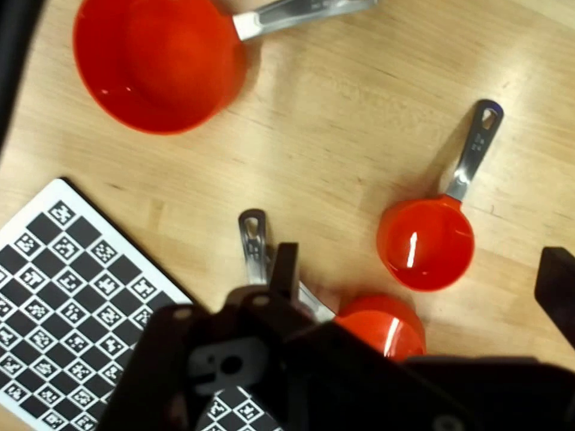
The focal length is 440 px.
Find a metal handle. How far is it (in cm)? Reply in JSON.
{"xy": [487, 117], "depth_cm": 29.8}
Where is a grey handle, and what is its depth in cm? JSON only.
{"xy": [253, 216], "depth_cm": 32.4}
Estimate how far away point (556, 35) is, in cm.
28.3
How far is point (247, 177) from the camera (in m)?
0.319
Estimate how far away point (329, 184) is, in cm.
32.0
